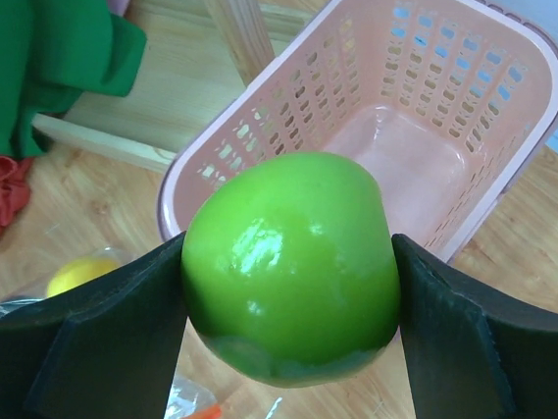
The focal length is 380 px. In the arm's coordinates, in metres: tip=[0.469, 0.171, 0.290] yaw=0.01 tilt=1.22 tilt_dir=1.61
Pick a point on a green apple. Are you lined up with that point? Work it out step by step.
Green apple: at (290, 278)
Spot straight below the gripper: (294, 242)
Gap right in the picture ~ 0.004 m
Gap up in the picture ~ -0.019 m
Picture right, in the arm's axes = (cos(yaw), sin(yaw)) = (cos(0.01), sin(0.01)) = (1.000, 0.010)
Picture up, in the arm's axes = (-sin(yaw), cos(yaw)) = (-0.010, 1.000)
Move = gap right * picture right + gap up * picture up = 0.004 * (1.000, 0.010) + (-0.019) * (-0.010, 1.000) = (0.004, -0.019) m
Goal = tip + move = (0.469, 0.171) + (0.004, -0.019) = (0.473, 0.152) m
Distance to move = sqrt(0.004**2 + (-0.019)**2) = 0.019 m
Lined up (within 0.02 m)? 0.019 < 0.02, so yes
